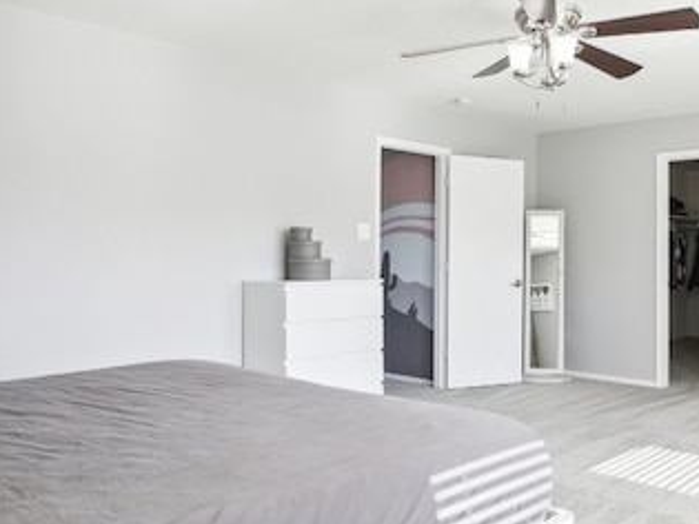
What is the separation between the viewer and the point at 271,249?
5071 millimetres

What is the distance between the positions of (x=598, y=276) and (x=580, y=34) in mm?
3947

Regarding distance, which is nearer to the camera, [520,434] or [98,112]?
[520,434]

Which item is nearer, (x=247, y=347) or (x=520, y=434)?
(x=520, y=434)

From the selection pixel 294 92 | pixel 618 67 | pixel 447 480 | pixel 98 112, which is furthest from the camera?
pixel 294 92

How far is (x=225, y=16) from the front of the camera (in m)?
4.04

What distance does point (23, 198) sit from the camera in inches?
161

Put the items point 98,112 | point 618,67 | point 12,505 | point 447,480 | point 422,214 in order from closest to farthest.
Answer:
1. point 12,505
2. point 447,480
3. point 618,67
4. point 98,112
5. point 422,214

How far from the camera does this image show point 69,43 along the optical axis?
14.0 feet

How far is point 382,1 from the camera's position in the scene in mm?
3640

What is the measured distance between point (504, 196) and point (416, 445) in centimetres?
492

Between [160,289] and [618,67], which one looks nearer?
[618,67]

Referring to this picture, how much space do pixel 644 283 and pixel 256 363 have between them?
3.55 m

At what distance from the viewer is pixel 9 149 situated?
13.3ft

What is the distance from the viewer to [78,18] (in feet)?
13.9

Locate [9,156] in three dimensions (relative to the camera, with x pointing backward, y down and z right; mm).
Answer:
(-4068, -537, -1700)

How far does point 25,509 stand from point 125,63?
138 inches

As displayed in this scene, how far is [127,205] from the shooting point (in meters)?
4.44

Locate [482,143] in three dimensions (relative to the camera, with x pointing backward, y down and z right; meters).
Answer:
(-6.50, -1.08, 1.23)

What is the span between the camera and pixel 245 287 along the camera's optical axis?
493 centimetres

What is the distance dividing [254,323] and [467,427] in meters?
3.02

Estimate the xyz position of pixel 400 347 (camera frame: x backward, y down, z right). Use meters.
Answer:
(-6.81, 0.81, 0.51)

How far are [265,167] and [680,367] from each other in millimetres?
4651
